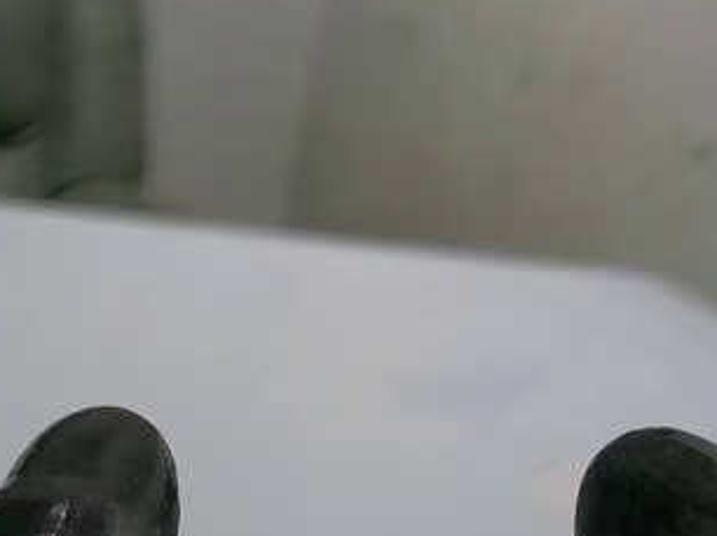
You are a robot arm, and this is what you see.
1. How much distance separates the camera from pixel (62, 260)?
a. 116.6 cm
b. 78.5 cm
b. 78.5 cm
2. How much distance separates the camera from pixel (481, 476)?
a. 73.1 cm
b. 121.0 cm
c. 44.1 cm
c. 44.1 cm
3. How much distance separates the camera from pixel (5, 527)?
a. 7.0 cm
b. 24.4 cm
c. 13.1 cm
a. 7.0 cm
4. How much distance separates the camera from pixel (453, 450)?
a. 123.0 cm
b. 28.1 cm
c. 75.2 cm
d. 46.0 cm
d. 46.0 cm
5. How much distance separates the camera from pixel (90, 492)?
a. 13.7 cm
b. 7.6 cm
b. 7.6 cm
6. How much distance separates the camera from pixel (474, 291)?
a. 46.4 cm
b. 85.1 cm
b. 85.1 cm
